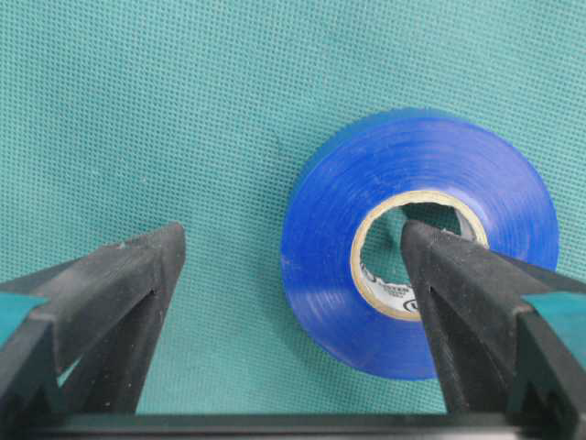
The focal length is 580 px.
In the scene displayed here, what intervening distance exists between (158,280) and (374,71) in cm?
8.0

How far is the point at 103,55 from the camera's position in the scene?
0.523ft

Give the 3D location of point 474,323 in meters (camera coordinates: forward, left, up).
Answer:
(0.112, -0.037, -0.021)

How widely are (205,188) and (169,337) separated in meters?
0.050

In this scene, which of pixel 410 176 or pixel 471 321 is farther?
pixel 410 176

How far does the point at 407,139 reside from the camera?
145 millimetres

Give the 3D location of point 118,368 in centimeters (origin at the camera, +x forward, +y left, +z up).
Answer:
(13.0, 3.7, -3.4)

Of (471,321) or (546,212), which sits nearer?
(471,321)

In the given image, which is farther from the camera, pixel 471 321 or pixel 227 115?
pixel 227 115

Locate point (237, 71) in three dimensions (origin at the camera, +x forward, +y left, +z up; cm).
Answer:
(16.0, 1.3, 4.0)

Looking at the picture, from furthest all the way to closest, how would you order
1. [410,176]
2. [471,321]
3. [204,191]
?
[204,191]
[410,176]
[471,321]

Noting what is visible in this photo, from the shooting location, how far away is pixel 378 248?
0.170 meters

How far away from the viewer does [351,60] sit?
0.158 m

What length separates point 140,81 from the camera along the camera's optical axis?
161 millimetres

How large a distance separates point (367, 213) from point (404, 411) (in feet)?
0.252

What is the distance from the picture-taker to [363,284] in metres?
0.156

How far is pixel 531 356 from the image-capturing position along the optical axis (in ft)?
0.296

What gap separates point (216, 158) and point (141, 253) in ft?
0.144

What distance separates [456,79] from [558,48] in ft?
0.091

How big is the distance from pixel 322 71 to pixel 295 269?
0.055 m

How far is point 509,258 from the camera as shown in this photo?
128 millimetres

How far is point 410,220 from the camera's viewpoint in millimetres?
160

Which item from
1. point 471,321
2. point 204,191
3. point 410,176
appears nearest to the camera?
point 471,321
